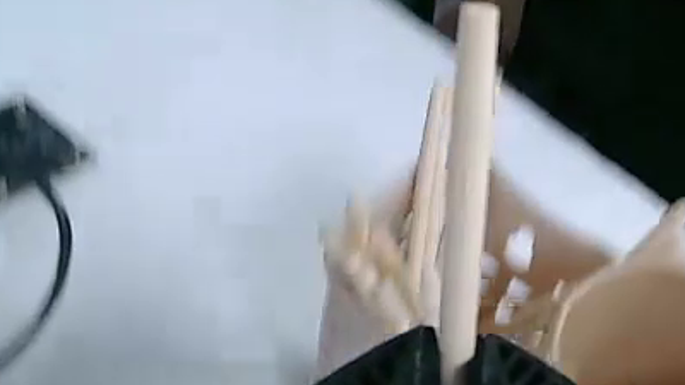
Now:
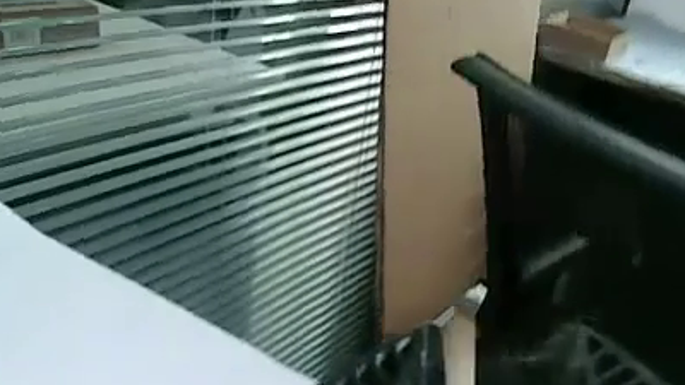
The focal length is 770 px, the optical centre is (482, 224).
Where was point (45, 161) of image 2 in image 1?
out of view
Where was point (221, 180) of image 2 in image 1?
out of view
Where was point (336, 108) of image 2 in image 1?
out of view
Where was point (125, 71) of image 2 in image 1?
out of view
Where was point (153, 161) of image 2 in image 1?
out of view
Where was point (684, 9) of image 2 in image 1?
out of view
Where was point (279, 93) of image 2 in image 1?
out of view
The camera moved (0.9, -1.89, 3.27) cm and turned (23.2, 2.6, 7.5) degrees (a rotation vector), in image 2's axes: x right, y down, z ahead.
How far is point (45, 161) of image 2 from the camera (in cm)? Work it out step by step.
Match in image 1: out of view, so can't triangulate
Depth ≈ 75.1 cm
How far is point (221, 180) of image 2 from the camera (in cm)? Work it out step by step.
Match in image 1: out of view, so can't triangulate
Depth ≈ 94.6 cm
